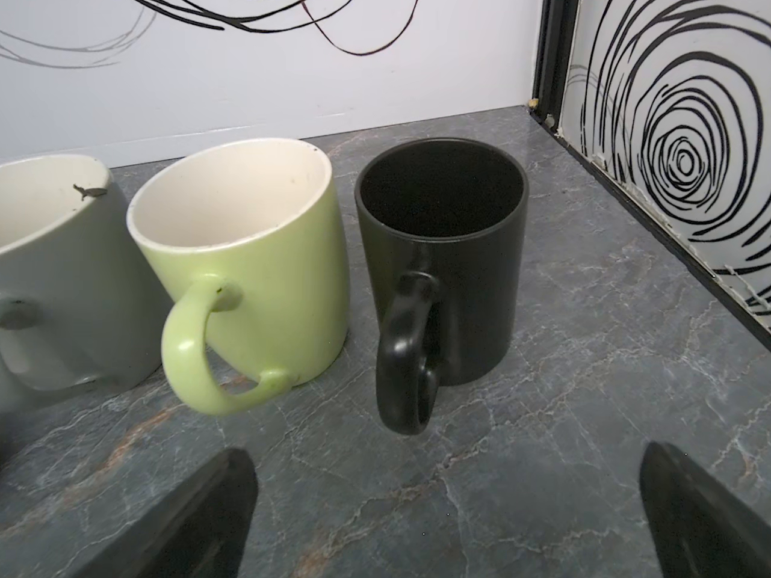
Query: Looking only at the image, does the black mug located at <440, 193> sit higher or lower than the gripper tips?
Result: In the image, the black mug located at <440, 193> appears higher than the gripper tips.
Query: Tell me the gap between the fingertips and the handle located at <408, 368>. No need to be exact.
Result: approx 5 cm
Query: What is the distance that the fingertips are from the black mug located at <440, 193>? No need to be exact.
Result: Around 15 cm to the black mug.
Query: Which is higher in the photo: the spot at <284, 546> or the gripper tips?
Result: The gripper tips are higher in the photo.
